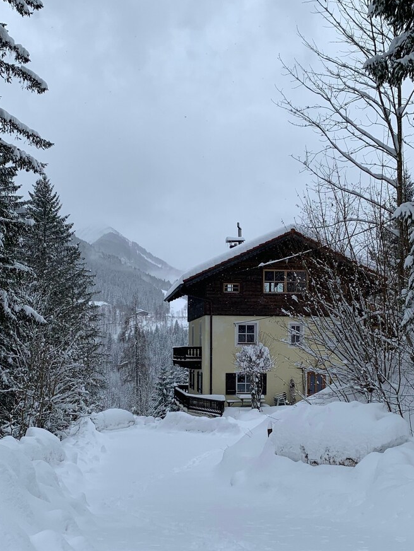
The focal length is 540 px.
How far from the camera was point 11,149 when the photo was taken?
13.0 m

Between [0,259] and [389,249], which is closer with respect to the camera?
[389,249]

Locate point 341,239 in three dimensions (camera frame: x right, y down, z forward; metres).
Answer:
(2.32, -0.57, 9.57)

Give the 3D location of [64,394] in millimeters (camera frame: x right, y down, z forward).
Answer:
(-5186, 4355, 19349)

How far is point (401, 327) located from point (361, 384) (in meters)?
1.36

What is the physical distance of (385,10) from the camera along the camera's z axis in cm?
976

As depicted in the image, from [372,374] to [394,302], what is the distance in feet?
4.05

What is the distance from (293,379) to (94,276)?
516 inches

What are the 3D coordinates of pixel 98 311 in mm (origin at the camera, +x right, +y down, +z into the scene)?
(-8034, 2743, 40375)

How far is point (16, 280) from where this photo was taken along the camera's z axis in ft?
43.1

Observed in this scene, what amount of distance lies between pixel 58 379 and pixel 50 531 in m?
13.4

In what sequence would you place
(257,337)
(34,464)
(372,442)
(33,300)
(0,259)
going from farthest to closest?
(257,337) > (33,300) > (0,259) > (372,442) > (34,464)

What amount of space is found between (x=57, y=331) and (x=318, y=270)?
1353 centimetres

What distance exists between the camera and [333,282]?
9566mm

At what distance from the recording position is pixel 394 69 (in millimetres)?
9562

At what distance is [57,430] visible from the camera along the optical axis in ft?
60.4

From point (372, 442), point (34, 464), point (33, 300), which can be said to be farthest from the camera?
point (33, 300)

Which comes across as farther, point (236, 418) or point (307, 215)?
point (236, 418)

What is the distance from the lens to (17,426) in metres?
14.3

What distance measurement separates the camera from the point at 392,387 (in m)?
8.81

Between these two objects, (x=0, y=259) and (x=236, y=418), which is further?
(x=236, y=418)

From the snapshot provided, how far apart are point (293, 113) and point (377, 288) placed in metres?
4.61

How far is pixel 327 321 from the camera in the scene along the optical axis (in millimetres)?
9640
